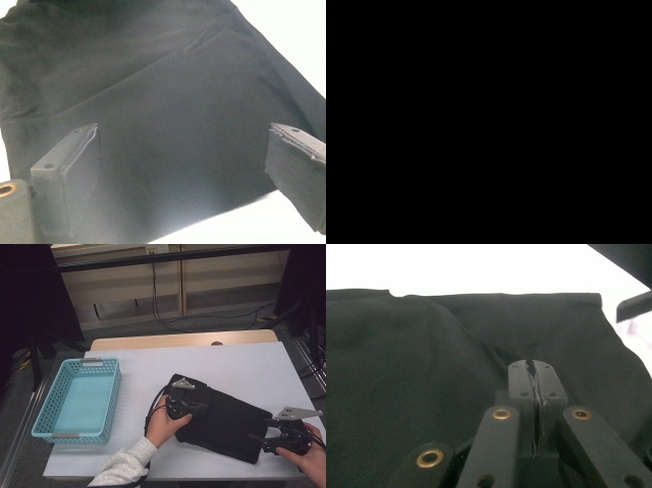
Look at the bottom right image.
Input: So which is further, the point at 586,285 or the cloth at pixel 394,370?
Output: The point at 586,285
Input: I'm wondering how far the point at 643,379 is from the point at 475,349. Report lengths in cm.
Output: 17.3 centimetres
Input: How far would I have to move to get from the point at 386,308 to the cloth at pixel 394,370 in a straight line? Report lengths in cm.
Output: 5.5 centimetres
